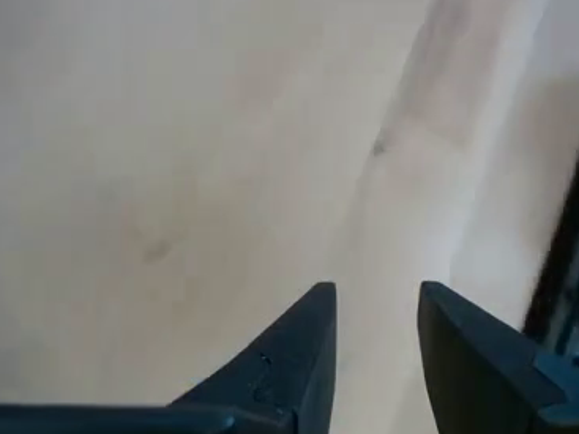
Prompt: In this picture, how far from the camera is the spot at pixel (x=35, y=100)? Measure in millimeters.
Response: 129 millimeters

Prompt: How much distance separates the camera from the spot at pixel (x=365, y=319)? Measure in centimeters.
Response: 17.2 centimeters

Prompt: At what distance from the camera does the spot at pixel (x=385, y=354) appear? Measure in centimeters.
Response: 17.6 centimeters

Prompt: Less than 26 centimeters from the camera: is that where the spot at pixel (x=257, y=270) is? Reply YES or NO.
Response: YES

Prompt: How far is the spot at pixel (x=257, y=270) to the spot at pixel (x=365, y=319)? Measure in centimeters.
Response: 4.3 centimeters

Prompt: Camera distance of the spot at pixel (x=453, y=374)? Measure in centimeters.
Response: 8.1 centimeters

